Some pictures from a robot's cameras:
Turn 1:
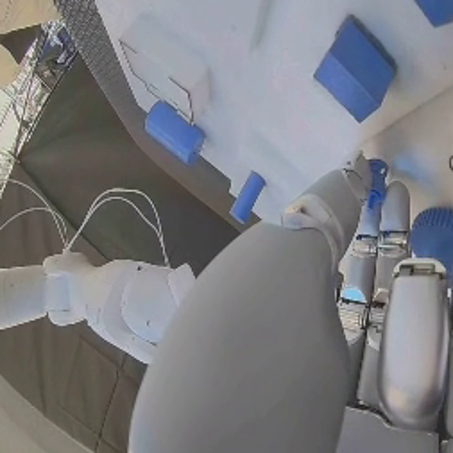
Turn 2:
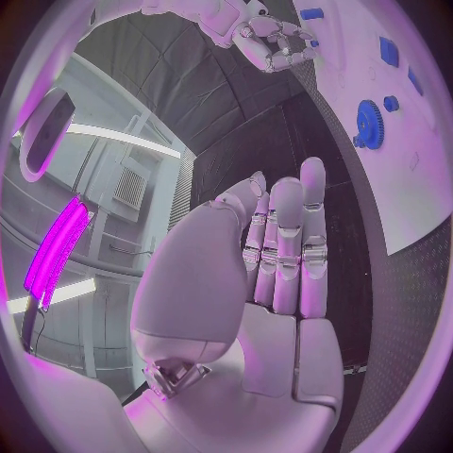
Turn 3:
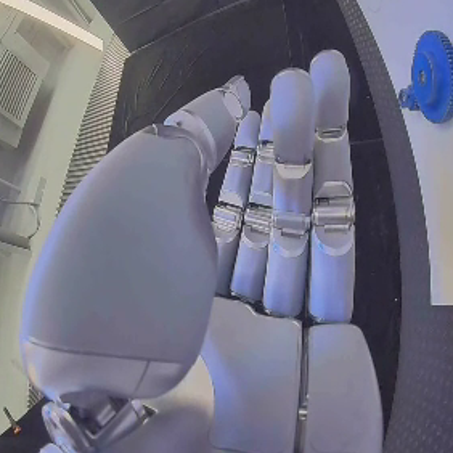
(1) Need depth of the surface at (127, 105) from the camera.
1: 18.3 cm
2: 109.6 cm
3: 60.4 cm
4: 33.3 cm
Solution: 2: 109.6 cm
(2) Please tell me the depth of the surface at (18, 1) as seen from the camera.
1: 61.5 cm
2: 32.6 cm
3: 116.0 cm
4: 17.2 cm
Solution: 1: 61.5 cm
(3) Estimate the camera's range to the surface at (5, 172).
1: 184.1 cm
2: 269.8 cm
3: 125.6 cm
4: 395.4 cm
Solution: 3: 125.6 cm
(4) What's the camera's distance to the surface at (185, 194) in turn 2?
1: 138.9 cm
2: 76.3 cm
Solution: 1: 138.9 cm
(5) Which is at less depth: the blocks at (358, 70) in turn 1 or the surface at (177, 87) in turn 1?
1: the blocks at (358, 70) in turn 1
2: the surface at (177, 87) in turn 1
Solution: 1: the blocks at (358, 70) in turn 1
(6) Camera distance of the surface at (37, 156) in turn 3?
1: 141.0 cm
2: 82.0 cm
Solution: 1: 141.0 cm
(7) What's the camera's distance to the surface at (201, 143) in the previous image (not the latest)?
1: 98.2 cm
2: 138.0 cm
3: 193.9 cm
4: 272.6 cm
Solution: 2: 138.0 cm
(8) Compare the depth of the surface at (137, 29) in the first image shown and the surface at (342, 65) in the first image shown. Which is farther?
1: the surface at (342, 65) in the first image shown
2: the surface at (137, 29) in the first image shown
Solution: 2: the surface at (137, 29) in the first image shown
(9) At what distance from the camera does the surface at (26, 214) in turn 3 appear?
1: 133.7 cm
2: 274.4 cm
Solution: 1: 133.7 cm
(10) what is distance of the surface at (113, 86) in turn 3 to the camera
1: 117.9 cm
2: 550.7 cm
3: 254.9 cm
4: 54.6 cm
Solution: 1: 117.9 cm
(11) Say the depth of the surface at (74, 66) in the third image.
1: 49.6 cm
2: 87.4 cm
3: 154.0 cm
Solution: 3: 154.0 cm
